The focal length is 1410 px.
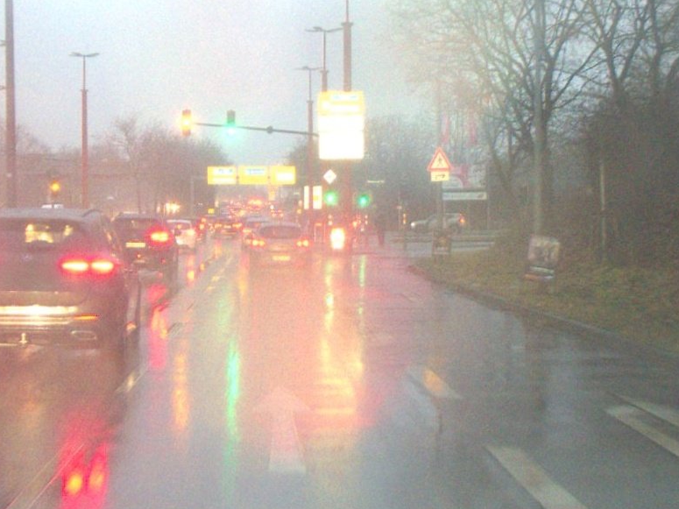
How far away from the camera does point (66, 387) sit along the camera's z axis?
1351 cm

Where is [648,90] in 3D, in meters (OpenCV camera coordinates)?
(9.37, -4.73, 42.92)

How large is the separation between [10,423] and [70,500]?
90 centimetres

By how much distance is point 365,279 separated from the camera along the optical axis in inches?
2577

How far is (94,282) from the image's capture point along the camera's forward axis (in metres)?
13.5

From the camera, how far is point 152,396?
1361 centimetres

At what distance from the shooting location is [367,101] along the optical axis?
6510cm

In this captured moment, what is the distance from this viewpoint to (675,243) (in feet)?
107

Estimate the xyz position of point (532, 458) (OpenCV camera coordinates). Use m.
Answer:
(1.31, 1.33, 9.69)

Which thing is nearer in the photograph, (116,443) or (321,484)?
(116,443)

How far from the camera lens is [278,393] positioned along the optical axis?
6523 centimetres

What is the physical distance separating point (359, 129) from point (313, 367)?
35.2ft

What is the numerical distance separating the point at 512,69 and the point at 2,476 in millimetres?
34986

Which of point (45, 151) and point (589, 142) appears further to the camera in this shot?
point (589, 142)

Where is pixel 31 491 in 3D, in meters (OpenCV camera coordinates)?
(-2.93, 2.15, 13.47)

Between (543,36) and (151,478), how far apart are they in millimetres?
35266

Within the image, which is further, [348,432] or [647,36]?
[348,432]

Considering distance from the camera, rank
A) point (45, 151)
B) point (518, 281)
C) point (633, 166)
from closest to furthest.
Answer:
1. point (45, 151)
2. point (518, 281)
3. point (633, 166)

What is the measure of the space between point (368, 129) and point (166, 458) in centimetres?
5219

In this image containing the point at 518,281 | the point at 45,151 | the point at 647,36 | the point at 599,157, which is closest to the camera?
the point at 45,151

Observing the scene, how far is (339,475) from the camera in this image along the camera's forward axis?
64995 mm

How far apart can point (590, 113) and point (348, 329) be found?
31265 mm

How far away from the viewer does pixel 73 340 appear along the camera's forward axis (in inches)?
535
